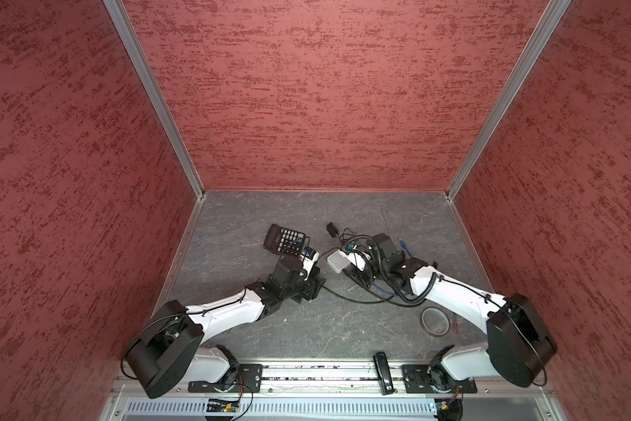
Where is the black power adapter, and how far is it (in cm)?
(331, 228), 106.2 cm
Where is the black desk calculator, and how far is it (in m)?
(279, 239), 1.037 m
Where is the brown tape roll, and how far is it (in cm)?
(435, 322), 86.2 cm
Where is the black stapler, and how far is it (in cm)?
(384, 378), 72.2 cm
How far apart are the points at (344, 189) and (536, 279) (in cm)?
78.3
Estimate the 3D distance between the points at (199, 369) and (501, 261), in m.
1.012
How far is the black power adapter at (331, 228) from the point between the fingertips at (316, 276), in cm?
25.0
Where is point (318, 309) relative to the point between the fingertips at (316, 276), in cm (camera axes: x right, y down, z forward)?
0.6, 11.7, 2.2
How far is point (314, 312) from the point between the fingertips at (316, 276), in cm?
12.4
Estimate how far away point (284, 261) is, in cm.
67.9
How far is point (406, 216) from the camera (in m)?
1.156
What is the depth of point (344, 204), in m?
1.199
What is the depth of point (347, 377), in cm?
76.9
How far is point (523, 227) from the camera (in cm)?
86.1
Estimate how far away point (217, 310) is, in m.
0.512
